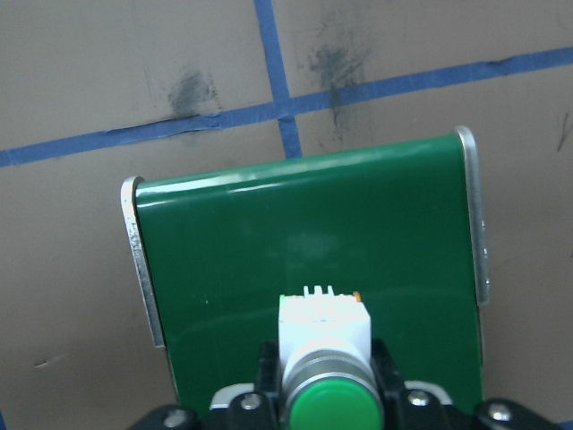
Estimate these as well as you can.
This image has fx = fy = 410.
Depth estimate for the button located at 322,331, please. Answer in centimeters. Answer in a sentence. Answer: The button located at 322,331 appears at a camera distance of 13.9 centimeters.
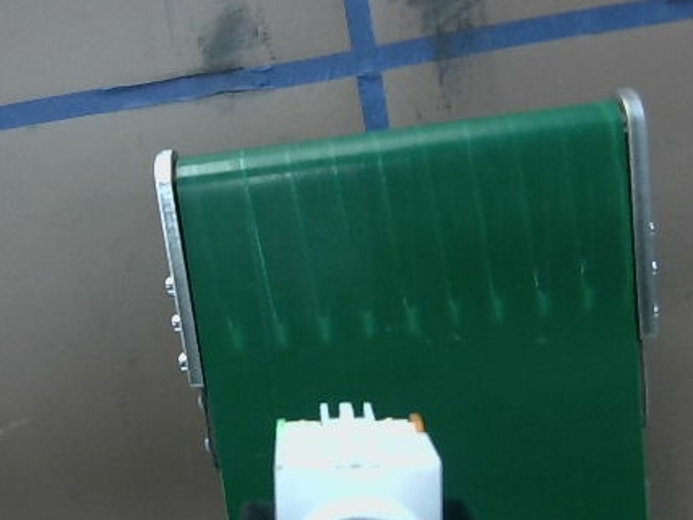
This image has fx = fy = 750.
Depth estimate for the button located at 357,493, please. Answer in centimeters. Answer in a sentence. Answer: The button located at 357,493 appears at a camera distance of 13.7 centimeters.
